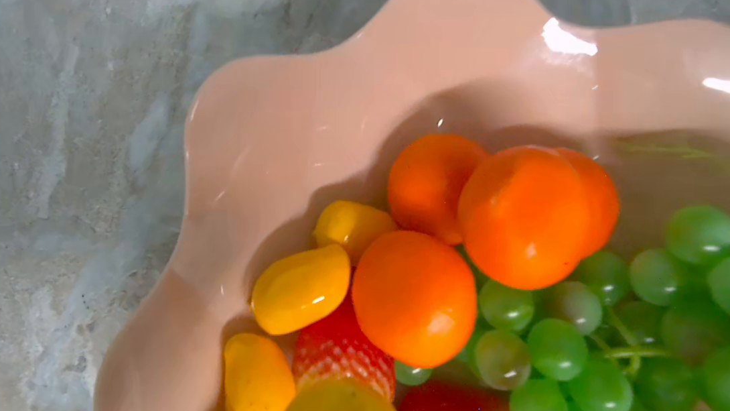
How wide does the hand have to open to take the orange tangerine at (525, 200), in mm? Around 38 mm across.
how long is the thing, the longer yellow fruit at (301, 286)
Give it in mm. Best guess, 37 mm.
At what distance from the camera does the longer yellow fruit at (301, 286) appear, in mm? Looks like 163 mm.
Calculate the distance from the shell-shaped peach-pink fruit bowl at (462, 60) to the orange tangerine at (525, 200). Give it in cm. Roughly 6 cm in a straight line.
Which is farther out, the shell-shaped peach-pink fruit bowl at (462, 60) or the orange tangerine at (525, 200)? Looks like the shell-shaped peach-pink fruit bowl.
